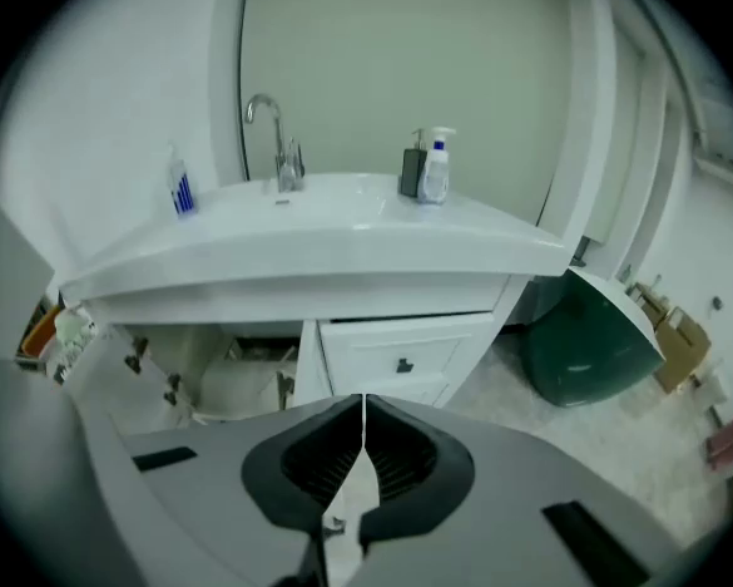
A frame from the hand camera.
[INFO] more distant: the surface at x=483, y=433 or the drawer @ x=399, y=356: the drawer @ x=399, y=356
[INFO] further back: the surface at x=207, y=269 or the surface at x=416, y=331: the surface at x=416, y=331
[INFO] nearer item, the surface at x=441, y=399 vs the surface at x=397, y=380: the surface at x=397, y=380
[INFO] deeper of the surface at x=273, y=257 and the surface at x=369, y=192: the surface at x=369, y=192
